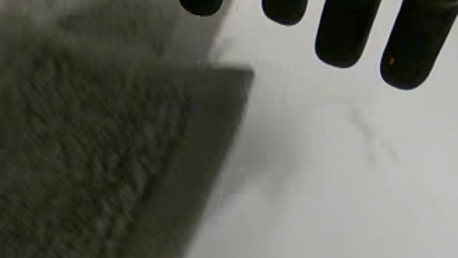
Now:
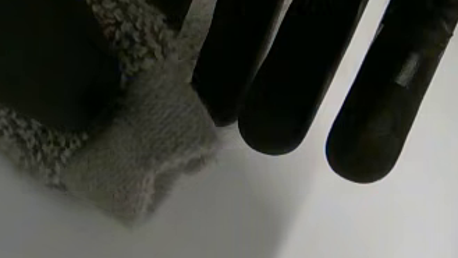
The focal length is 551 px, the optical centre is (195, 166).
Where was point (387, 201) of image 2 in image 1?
out of view
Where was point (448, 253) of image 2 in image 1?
out of view
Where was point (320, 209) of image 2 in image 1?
out of view
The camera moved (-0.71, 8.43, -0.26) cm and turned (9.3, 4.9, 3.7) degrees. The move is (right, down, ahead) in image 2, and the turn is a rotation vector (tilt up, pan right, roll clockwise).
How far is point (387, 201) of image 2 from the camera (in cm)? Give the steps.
Match in image 1: out of view, so can't triangulate
Estimated depth ≈ 23.3 cm
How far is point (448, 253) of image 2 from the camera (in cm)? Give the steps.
Match in image 1: out of view, so can't triangulate
Estimated depth ≈ 24.0 cm
